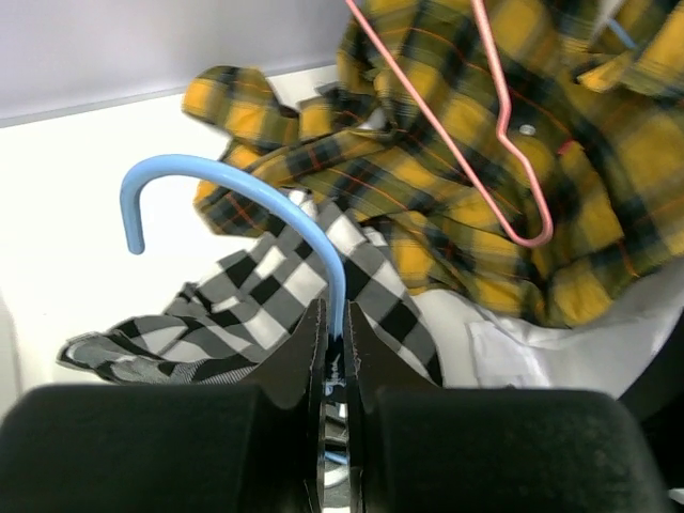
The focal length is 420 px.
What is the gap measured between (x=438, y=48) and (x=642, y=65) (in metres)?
0.279

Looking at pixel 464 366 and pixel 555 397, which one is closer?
pixel 555 397

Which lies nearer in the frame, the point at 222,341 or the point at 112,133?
the point at 222,341

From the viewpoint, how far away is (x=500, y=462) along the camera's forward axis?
0.101ft

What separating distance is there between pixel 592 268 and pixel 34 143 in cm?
71.1

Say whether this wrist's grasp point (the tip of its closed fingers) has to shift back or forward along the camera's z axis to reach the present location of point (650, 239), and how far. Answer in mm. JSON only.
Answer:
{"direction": "forward", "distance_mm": 239}

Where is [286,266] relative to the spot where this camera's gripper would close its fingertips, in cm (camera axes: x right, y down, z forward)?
(-7.1, -1.1, 38.8)

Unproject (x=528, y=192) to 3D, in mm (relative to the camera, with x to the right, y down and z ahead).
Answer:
(244, -89, 547)

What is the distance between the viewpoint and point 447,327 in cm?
55.3

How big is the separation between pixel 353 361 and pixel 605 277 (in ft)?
1.426

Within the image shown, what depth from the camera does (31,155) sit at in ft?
1.785

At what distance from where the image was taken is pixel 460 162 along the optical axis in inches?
23.40

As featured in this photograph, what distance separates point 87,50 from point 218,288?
35.4 cm

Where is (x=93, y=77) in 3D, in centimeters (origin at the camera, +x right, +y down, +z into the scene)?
(-34.4, -25.2, 56.7)

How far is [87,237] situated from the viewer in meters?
0.511

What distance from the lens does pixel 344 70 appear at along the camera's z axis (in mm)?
583

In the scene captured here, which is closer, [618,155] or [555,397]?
[555,397]

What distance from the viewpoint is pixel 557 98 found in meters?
0.456

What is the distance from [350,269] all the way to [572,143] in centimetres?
28.7

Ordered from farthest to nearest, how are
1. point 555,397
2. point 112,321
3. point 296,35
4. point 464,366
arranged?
point 296,35 > point 464,366 > point 112,321 > point 555,397

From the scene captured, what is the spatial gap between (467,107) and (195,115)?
38.5 cm

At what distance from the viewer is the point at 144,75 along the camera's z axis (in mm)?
599

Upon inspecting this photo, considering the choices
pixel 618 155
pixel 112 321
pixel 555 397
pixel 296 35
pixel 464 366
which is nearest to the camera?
pixel 555 397

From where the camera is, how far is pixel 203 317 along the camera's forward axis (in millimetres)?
491

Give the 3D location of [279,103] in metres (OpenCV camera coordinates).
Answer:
(-0.093, -0.228, 0.603)

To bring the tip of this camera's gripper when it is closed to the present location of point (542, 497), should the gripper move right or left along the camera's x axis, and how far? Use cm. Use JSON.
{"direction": "right", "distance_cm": 1.6}

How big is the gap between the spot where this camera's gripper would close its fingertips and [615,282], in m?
0.397
